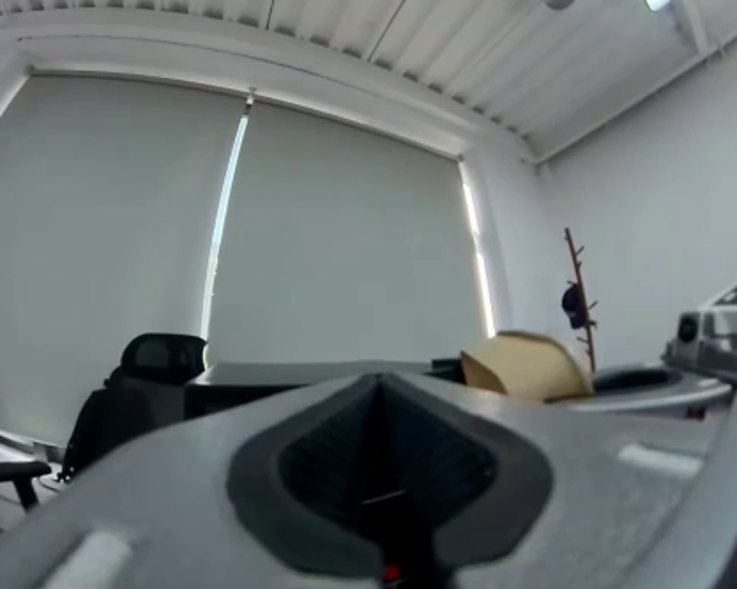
the spot at pixel column 151, row 41 observed depth: 83 cm
the spot at pixel column 264, row 6 vs the spot at pixel column 244, row 368 nearer: the spot at pixel column 244, row 368
the spot at pixel column 278, row 131 z distance from camera: 133 cm
distance from camera to the spot at pixel column 357, row 345: 137 cm
distance camera to the spot at pixel column 167, row 66: 95 cm
the spot at pixel column 471, row 313 distance from viewpoint: 173 cm
3D dist the spot at pixel column 244, row 368 to the spot at pixel column 264, row 6: 183 cm
